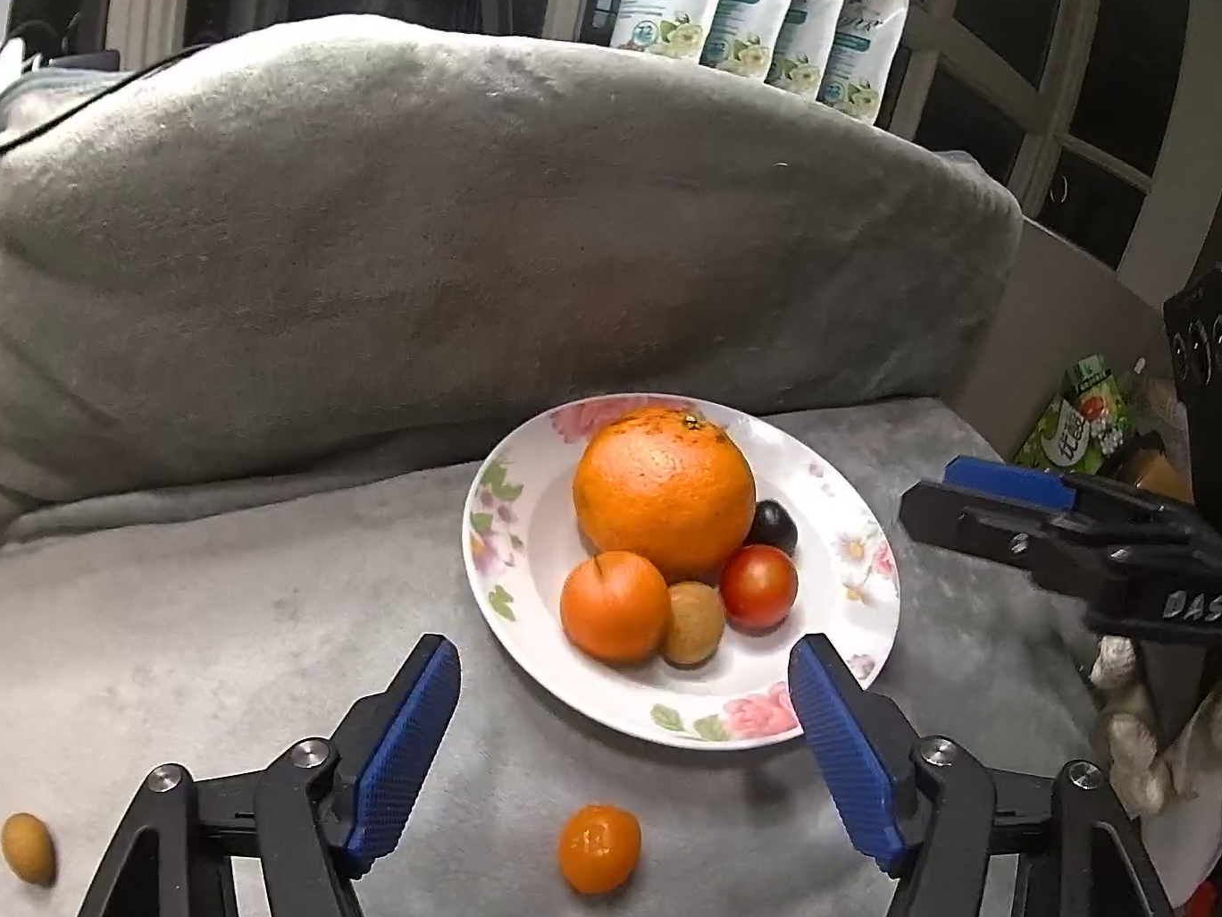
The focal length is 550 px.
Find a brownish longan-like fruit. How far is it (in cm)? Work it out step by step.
Position in the image: (695, 621)
Endpoints: (691, 668), (699, 583)
Span in the image = sqrt((699 - 691)^2 + (668 - 583)^2) = 85 px
True span ≈ 3.2 cm
Depth = focal length * true span / span in the image = 550 * 3.2 / 85 = 20.7 cm
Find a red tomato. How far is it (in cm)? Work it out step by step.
Position in the image: (757, 588)
Endpoints: (758, 544), (758, 634)
Span in the image = 634 - 544 = 90 px
True span ≈ 3.5 cm
Depth = focal length * true span / span in the image = 550 * 3.5 / 90 = 21.4 cm
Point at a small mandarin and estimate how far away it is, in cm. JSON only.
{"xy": [612, 609], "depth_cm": 17.9}
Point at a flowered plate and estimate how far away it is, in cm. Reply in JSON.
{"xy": [857, 546], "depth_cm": 23.2}
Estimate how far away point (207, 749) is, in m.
0.14
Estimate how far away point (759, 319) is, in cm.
28.6
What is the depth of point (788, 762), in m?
0.18
